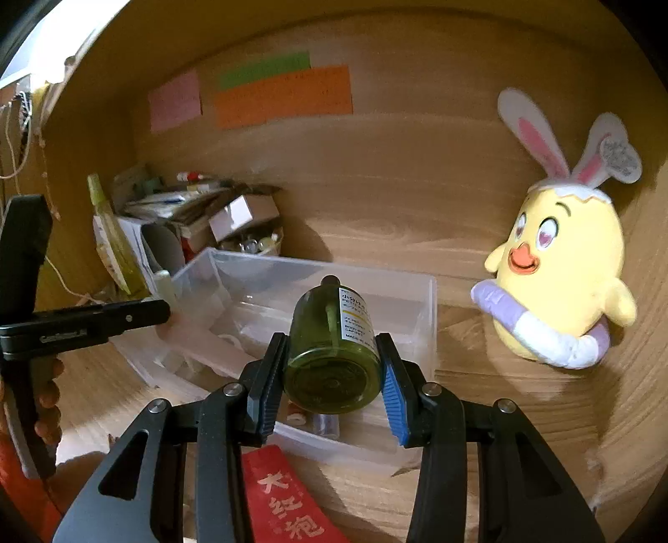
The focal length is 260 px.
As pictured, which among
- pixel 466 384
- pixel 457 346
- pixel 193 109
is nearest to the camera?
pixel 466 384

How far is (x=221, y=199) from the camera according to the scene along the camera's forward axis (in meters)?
0.301

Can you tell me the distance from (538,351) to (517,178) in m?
0.204

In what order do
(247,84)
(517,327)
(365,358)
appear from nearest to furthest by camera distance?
(365,358) → (517,327) → (247,84)

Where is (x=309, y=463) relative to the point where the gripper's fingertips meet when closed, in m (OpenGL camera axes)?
(-0.017, -0.106, -0.031)

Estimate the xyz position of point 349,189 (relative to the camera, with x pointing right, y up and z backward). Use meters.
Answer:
(0.026, 0.114, -0.319)

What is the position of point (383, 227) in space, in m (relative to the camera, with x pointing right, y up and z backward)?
(0.071, 0.066, -0.333)

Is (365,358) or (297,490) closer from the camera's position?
(365,358)

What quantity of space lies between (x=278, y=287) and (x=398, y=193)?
0.184m

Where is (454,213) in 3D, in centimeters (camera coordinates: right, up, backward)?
(15.5, 7.9, -28.7)

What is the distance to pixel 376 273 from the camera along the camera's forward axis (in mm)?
231

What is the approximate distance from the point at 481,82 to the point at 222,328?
416mm

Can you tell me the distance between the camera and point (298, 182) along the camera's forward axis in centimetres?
33.6

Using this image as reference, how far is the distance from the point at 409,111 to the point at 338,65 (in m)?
0.101

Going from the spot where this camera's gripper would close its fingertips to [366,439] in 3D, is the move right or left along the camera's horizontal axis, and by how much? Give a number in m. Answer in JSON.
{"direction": "right", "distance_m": 0.028}

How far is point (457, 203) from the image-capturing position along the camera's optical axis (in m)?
0.278

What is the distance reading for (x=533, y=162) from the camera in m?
0.208

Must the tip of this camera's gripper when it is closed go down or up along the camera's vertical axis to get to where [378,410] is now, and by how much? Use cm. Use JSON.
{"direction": "down", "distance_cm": 7.6}

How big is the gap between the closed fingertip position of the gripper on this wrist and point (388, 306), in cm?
13.3

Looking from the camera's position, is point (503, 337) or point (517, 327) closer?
point (517, 327)

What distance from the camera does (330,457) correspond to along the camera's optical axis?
0.142m

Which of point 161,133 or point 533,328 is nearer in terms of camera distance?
point 533,328

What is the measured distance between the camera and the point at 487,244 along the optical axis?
0.290 metres

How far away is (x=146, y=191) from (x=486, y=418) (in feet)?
1.838

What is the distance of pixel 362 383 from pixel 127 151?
0.605m

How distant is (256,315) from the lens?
302 mm

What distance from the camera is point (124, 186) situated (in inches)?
13.33
